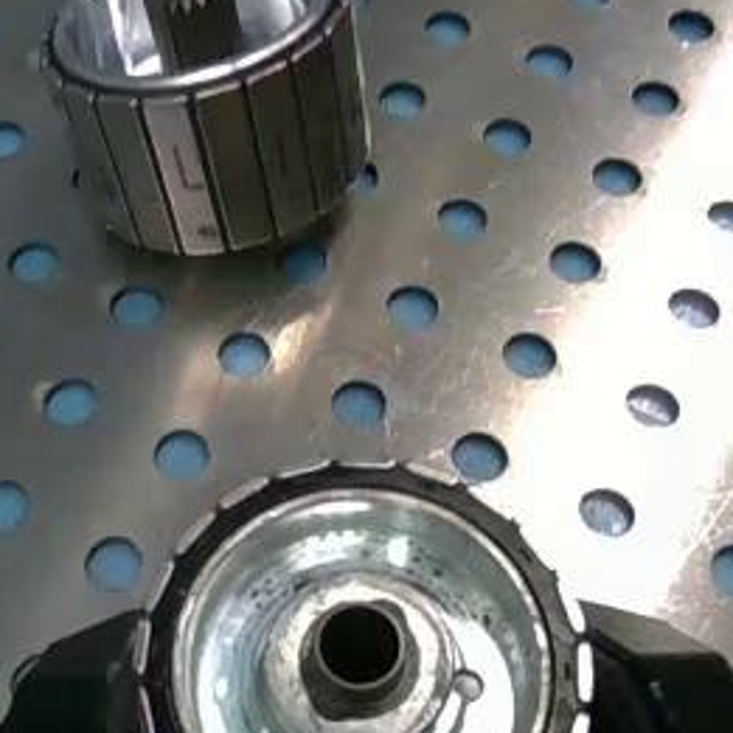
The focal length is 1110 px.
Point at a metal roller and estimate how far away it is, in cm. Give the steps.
Position in the image: (200, 65)
Endpoints: (70, 128), (356, 57)
Size in pixels = √((356 - 70)² + (128 - 57)²) = 295 px
Real size ≈ 3.4 cm
Depth = focal length × real size / size in pixels = 1110 × 3.4 / 295 = 12.8 cm
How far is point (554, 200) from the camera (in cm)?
14.3
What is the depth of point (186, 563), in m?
0.099
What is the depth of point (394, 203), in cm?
14.3
